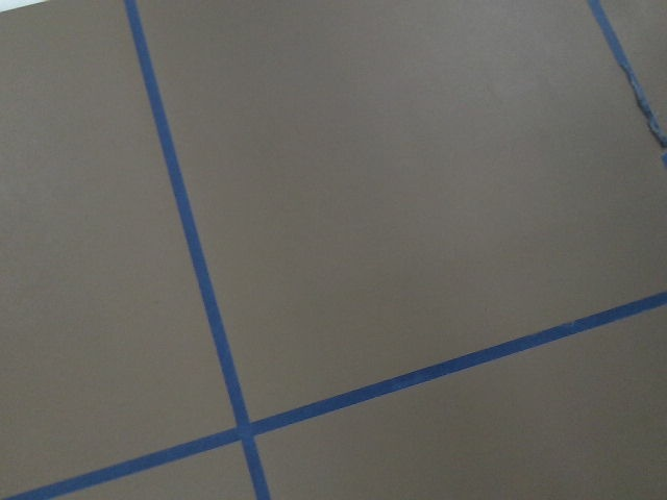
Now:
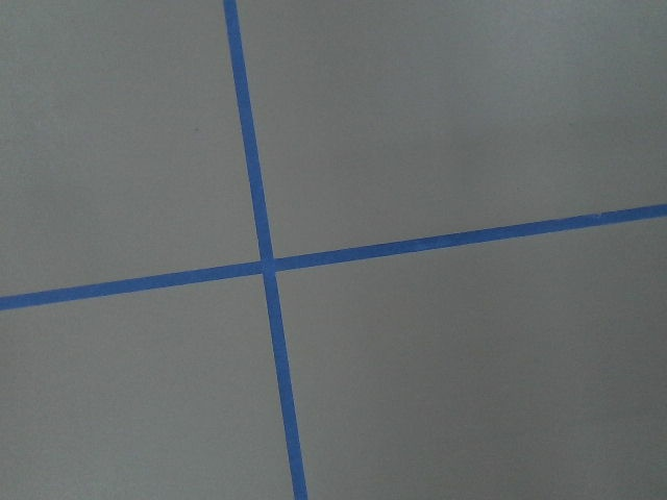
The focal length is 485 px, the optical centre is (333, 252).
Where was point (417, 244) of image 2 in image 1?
[393, 383]
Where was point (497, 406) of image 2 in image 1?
out of view
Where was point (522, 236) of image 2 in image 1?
[499, 358]
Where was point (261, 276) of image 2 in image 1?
[239, 443]
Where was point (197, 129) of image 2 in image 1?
[159, 302]
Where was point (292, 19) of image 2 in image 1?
[238, 181]
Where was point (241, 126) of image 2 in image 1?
[201, 292]
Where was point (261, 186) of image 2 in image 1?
[228, 350]
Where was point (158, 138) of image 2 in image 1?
[122, 317]
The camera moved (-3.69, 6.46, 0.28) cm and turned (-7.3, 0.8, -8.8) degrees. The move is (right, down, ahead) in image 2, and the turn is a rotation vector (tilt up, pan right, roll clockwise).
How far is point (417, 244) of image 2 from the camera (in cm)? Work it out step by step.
Match in image 1: (393, 383)
Lens distortion: small
With the camera's turn undone = (393, 383) rotated by (7.3, -0.8, 8.8) degrees = (369, 325)
Parallax in y = 325 − 244 = 81 px
Pixels from centre = 325 − 252 = 73 px
Depth = (focal length × move down − pixels from centre × move ahead) / parallax = (485 × 6.46 − 73 × 0.28) / 81 = (3133.1 − 20.44) / 81 = 3112.66 / 81 = 38.4 cm
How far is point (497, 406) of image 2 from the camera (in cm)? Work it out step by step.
Match in image 1: out of view, so can't triangulate
Estimated depth ≈ 37.8 cm
